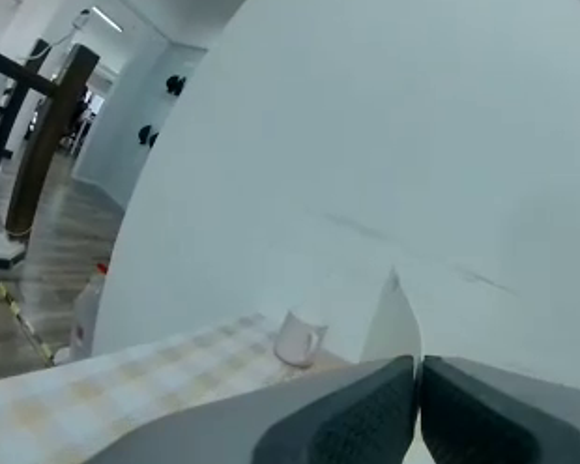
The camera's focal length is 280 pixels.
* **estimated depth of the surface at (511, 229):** 46.3 cm.
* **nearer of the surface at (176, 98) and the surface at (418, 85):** The surface at (418, 85).
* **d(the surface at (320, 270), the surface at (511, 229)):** 43.6 cm.
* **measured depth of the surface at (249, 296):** 71.5 cm.
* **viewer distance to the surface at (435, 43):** 57.3 cm.
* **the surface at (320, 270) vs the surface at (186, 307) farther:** The surface at (186, 307).
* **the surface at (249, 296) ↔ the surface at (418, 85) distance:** 65.7 cm.
